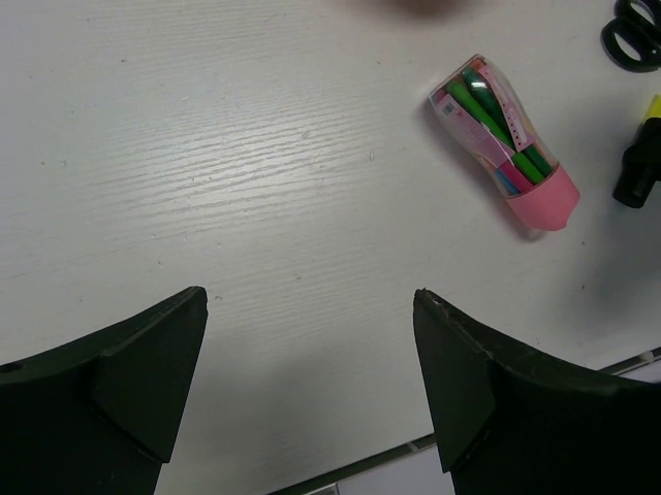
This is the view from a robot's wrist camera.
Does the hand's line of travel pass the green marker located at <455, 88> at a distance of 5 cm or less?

No

